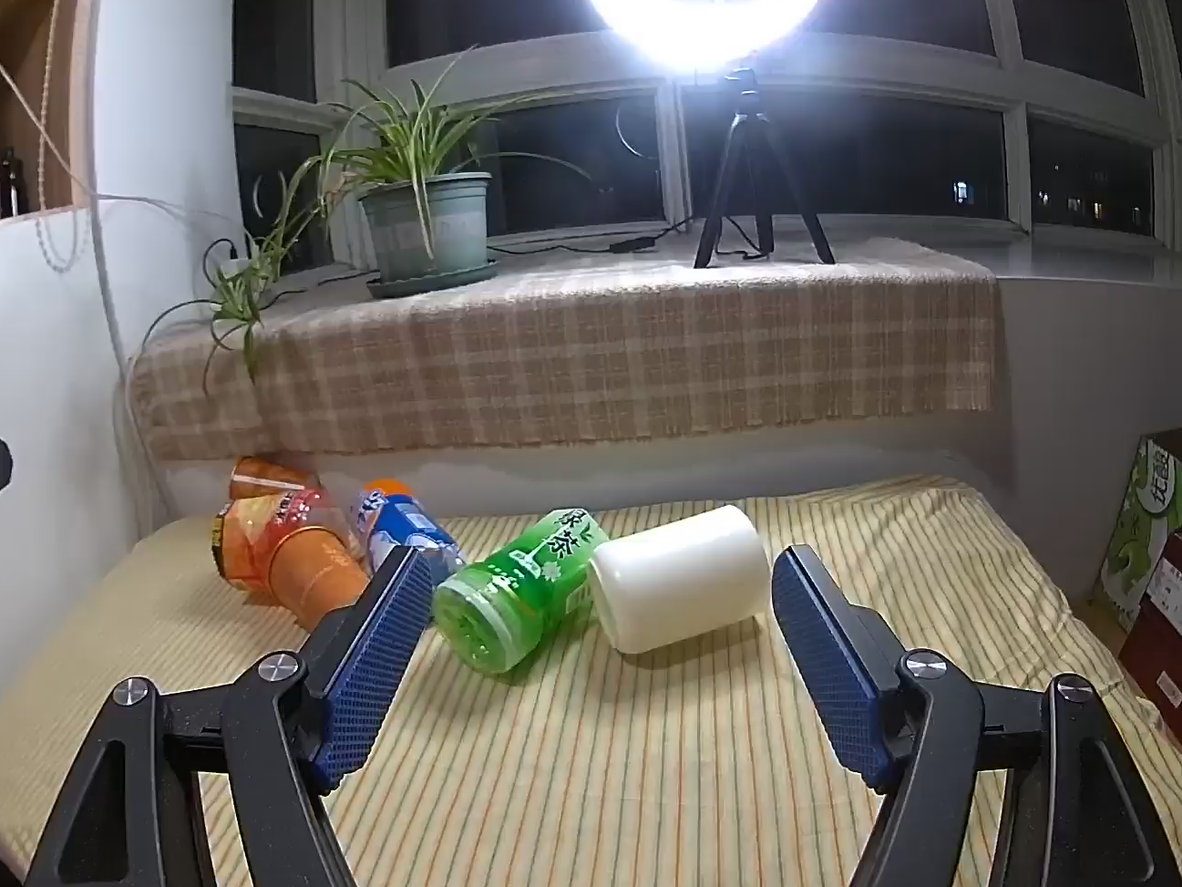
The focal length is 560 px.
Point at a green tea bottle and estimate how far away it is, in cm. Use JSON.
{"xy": [514, 590], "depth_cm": 30.1}
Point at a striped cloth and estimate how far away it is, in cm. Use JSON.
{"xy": [614, 784], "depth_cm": 22.5}
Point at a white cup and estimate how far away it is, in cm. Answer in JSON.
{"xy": [680, 579], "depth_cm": 29.3}
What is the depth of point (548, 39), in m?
0.983
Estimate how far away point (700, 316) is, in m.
0.433
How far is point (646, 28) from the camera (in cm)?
45.1
